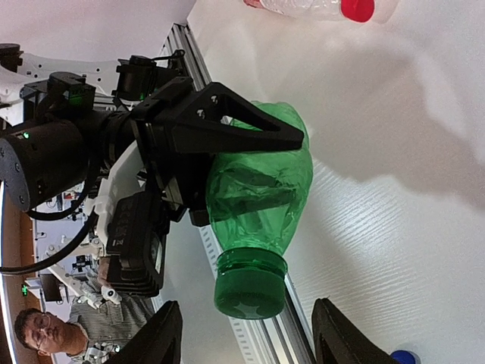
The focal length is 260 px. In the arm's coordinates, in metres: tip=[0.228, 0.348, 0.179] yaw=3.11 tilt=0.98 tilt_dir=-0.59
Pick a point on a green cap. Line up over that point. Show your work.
Green cap: at (250, 283)
Spot straight below the gripper: (250, 312)
Error right in the picture ≈ 0.002 m
Error up in the picture ≈ 0.014 m
Picture right, in the arm's axes = (cos(yaw), sin(yaw)) = (cos(3.11), sin(3.11)) = (-1.000, 0.032)
Picture up, in the arm's axes = (-sin(yaw), cos(yaw)) = (-0.032, -1.000)
Move = error right × picture right + error up × picture up = 0.002 × (-1.000, 0.032) + 0.014 × (-0.032, -1.000) = (-0.002, -0.014) m
Goal = tip + move = (0.228, 0.348) + (-0.002, -0.014) = (0.226, 0.334) m
Distance to move = √((-0.002)² + (-0.014)²) = 0.014 m
Lined up before moving (within 0.02 m)? 0.014 < 0.02, so yes
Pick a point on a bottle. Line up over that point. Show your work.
Bottle: at (256, 195)
Spot straight below the gripper: (250, 312)
Error right in the picture ≈ -0.027 m, after correcting for the viewing angle (in raw pixels, the point is right of the landing spot)
Error up in the picture ≈ 0.046 m
Picture right, in the arm's axes = (cos(yaw), sin(yaw)) = (cos(3.11), sin(3.11)) = (-1.000, 0.032)
Picture up, in the arm's axes = (-sin(yaw), cos(yaw)) = (-0.032, -1.000)
Move = error right × picture right + error up × picture up = -0.027 × (-1.000, 0.032) + 0.046 × (-0.032, -1.000) = (0.026, -0.047) m
Goal = tip + move = (0.228, 0.348) + (0.026, -0.047) = (0.254, 0.301) m
Distance to move = √(0.026² + (-0.047)²) = 0.054 m
Lined up before moving (within 0.02 m)? 0.054 ≥ 0.02, so no
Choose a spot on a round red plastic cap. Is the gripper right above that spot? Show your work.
Round red plastic cap: at (359, 10)
Spot straight below the gripper: (250, 312)
Error right in the picture ≈ 0.002 m
Error up in the picture ≈ 0.205 m
Picture right, in the arm's axes = (cos(yaw), sin(yaw)) = (cos(3.11), sin(3.11)) = (-1.000, 0.032)
Picture up, in the arm's axes = (-sin(yaw), cos(yaw)) = (-0.032, -1.000)
Move = error right × picture right + error up × picture up = 0.002 × (-1.000, 0.032) + 0.205 × (-0.032, -1.000) = (-0.009, -0.205) m
Goal = tip + move = (0.228, 0.348) + (-0.009, -0.205) = (0.219, 0.143) m
Distance to move = √((-0.009)² + (-0.205)²) = 0.205 m
Lined up (within 0.02 m)? 0.205 ≥ 0.02, so no
